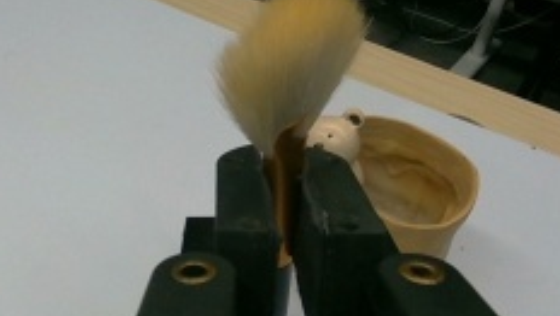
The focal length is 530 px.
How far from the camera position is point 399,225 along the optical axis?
22.4cm

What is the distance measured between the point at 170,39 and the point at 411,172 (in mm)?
270

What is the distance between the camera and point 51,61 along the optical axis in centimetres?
42.1

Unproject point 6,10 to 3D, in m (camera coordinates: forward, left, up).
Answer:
(0.475, 0.260, 0.140)

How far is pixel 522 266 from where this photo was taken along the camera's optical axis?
30.9 centimetres

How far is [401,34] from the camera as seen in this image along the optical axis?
179.7cm

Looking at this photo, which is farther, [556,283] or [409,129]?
[556,283]

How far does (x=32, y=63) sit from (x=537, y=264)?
1.281 ft

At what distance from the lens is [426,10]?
6.361 ft

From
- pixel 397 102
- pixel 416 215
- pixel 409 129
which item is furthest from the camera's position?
pixel 397 102

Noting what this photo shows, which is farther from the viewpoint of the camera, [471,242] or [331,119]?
[471,242]

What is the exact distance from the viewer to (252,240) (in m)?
0.074

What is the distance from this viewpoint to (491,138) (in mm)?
392

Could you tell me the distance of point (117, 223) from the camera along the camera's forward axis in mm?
303

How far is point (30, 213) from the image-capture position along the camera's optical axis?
302 mm

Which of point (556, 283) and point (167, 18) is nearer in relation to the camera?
point (556, 283)

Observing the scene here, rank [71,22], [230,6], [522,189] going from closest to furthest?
1. [522,189]
2. [71,22]
3. [230,6]

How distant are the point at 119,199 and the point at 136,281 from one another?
6.2 centimetres

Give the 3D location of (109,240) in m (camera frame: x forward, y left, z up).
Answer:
(0.294, 0.098, -0.047)

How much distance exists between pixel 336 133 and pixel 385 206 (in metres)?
0.089

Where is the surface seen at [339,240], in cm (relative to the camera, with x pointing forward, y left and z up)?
(7.3, -0.8, -1.1)

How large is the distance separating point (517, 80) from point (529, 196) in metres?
1.424

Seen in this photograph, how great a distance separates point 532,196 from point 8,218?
1.076ft
